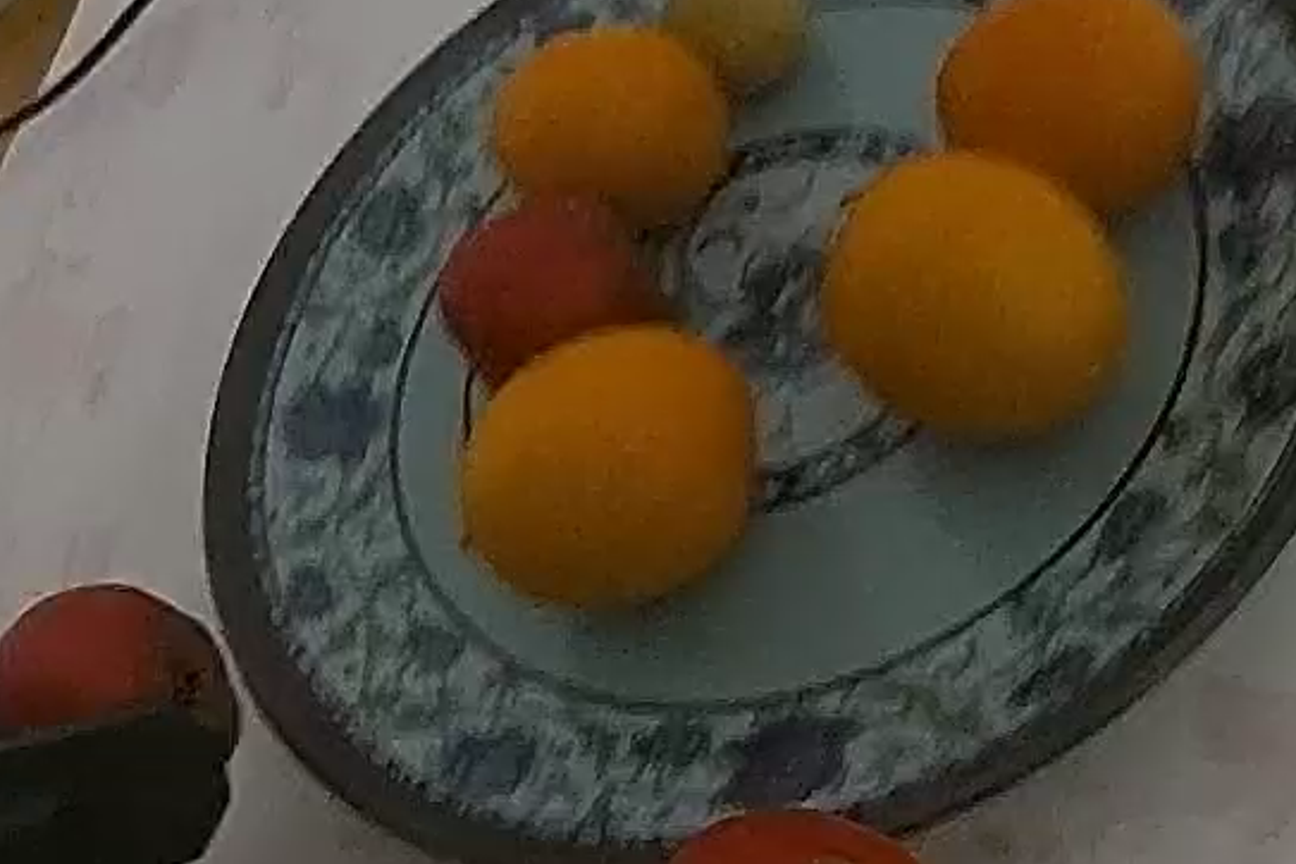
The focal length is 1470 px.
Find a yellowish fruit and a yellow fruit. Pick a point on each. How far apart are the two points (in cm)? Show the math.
Yellowish fruit: pixel (733, 8), depth ≈ 21.6 cm
Yellow fruit: pixel (614, 449), depth ≈ 16.9 cm
Difference across the image ≈ 7.4 cm
Depth difference = 21.6 - 16.9 = 4.7 cm
Distance = sqrt(difference across the image^2 + depth difference^2) = sqrt(7.4^2 + 4.7^2) = 8.8 cm
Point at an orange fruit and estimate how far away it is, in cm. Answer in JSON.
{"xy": [1080, 84], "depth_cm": 17.3}
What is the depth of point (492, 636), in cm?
19.6
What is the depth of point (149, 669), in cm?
16.2
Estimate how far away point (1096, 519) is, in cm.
17.2
